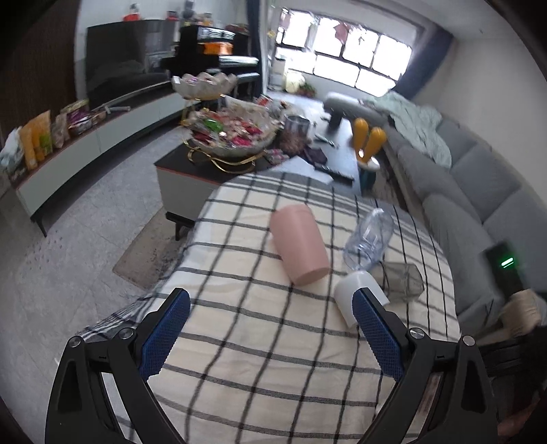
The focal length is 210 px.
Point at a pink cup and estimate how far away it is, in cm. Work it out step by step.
Pixel: (299, 244)
Endpoints: (278, 253), (320, 236)
Apparent span = sqrt((320 - 278)^2 + (253 - 236)^2) = 45 px
Physical span ≈ 6.7 cm
Distance from the camera = focal length * physical span / apparent span = 210 * 6.7 / 45 = 31.3 cm
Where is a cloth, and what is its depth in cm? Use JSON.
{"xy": [265, 363], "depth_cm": 22.6}
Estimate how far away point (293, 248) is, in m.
0.291
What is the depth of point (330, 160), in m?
0.812
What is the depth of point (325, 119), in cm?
128.1
